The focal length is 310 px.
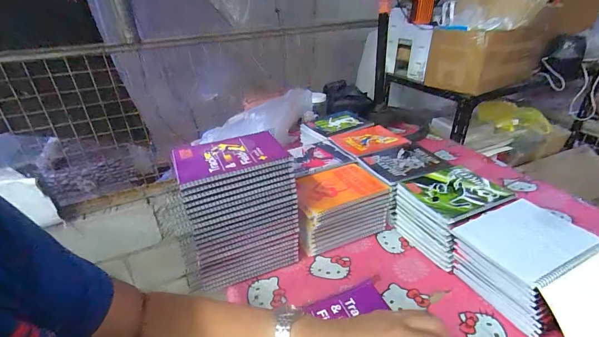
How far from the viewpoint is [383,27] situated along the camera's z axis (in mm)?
1264

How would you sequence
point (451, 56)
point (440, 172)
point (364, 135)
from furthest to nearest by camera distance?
point (451, 56), point (364, 135), point (440, 172)

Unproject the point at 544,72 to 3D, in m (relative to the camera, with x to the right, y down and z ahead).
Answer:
(1.020, -0.402, 1.297)

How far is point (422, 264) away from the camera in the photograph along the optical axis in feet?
2.131

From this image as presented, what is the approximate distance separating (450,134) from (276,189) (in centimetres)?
95.0

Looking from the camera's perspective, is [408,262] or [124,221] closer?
[408,262]

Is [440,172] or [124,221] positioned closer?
[440,172]

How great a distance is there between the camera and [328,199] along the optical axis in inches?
26.95

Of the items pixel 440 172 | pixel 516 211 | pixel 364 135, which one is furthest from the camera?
pixel 364 135

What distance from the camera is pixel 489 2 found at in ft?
3.545

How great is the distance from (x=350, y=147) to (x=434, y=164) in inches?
9.43

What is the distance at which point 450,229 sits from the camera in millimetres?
593

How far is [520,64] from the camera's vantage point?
1.199 meters

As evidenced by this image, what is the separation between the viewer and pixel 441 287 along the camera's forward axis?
0.598m

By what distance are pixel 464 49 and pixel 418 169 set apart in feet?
1.717

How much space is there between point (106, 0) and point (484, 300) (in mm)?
1339

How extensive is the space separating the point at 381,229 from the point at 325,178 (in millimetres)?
181

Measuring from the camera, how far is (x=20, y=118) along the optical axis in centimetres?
100.5

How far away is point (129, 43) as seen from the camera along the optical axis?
105.7cm

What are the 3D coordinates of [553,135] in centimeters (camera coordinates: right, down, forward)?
(121.5, -15.6, 149.4)

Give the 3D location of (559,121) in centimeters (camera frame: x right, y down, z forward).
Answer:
(122.6, -22.2, 146.9)

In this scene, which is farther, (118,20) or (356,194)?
(118,20)

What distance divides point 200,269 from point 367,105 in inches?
38.20
